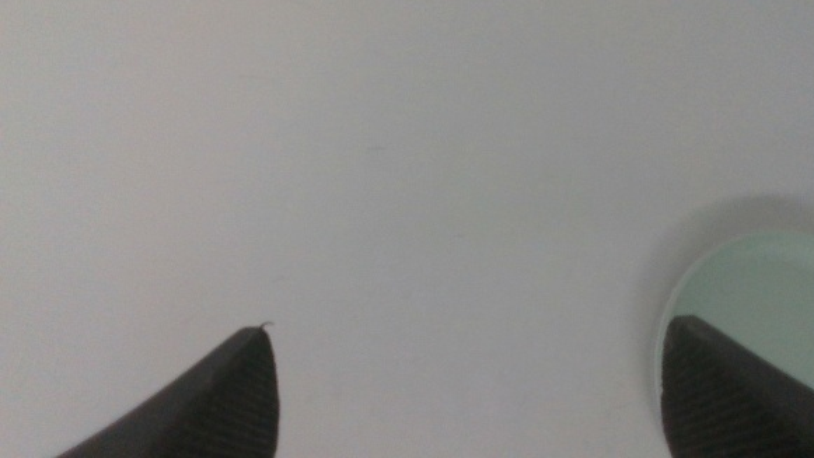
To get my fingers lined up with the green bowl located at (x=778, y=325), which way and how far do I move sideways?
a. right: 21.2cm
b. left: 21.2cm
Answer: a. right: 21.2cm
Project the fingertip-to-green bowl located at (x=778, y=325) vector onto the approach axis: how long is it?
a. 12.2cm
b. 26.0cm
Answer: b. 26.0cm
